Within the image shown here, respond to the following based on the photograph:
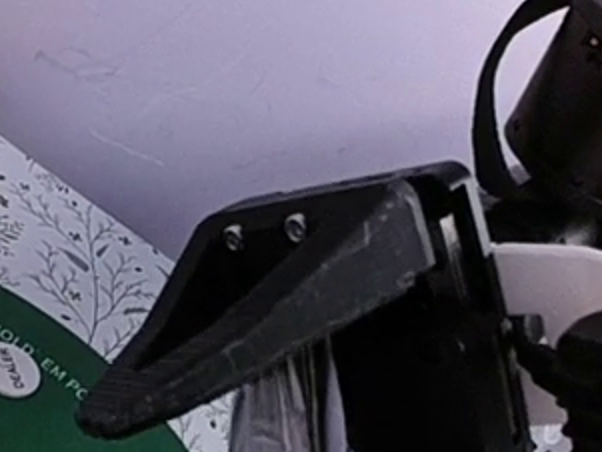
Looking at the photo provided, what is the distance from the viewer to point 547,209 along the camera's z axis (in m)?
0.208

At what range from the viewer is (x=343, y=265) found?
0.131 metres

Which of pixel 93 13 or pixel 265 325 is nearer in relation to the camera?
pixel 265 325

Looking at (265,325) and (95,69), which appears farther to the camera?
(95,69)

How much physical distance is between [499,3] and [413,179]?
1.797 ft

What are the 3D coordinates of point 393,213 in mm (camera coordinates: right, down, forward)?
(19, -3, 137)

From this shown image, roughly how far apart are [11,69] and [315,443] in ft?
2.360

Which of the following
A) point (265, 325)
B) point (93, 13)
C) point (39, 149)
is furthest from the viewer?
point (39, 149)

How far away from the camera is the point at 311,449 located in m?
0.106

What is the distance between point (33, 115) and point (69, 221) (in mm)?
175

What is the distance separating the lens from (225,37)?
2.220 ft

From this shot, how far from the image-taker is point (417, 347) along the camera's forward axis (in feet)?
0.521

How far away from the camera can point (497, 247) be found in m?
0.165

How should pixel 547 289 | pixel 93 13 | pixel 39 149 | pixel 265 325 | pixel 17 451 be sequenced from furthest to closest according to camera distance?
pixel 39 149 > pixel 93 13 > pixel 17 451 > pixel 547 289 > pixel 265 325

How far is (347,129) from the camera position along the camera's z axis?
2.276ft

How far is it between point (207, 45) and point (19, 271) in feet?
0.994

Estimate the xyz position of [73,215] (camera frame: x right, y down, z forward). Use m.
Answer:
(-0.222, -0.013, 0.641)

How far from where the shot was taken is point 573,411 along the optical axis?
124 mm

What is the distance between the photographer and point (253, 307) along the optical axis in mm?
127

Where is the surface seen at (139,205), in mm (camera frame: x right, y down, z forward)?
(-181, -25, 749)

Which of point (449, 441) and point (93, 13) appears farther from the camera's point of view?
point (93, 13)

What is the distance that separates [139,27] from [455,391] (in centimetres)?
61.8

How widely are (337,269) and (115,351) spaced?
1.426 ft
